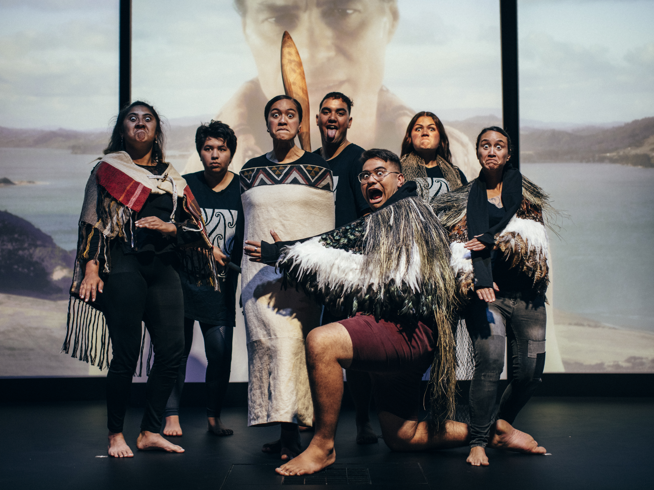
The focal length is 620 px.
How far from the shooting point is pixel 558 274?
4.05m

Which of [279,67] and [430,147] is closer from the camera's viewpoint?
[430,147]

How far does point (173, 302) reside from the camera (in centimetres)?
264

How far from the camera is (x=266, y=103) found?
4.14 m

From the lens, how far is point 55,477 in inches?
89.0

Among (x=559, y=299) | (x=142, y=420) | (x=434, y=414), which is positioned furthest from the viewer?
(x=559, y=299)

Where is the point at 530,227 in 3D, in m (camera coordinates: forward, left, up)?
(2.62, -0.86, 0.08)

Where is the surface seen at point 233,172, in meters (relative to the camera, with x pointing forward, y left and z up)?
(3.30, 0.50, 0.39)

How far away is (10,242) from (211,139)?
179 cm

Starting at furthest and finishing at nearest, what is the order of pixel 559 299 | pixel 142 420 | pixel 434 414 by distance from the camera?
pixel 559 299
pixel 142 420
pixel 434 414

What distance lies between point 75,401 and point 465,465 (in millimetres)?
2623

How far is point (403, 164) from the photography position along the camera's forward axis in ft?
10.4

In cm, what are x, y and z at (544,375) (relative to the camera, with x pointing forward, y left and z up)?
(401, -141, -84)

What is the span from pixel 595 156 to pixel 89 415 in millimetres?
3602

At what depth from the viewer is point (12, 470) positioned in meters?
2.35

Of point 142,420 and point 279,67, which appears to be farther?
point 279,67

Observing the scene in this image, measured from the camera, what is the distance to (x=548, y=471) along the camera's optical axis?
91.6 inches

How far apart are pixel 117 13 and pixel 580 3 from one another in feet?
10.2

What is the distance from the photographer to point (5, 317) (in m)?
3.94

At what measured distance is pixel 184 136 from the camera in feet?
13.5

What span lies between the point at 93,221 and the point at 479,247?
160 centimetres

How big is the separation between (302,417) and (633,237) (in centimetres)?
279

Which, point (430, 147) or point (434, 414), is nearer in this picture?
point (434, 414)
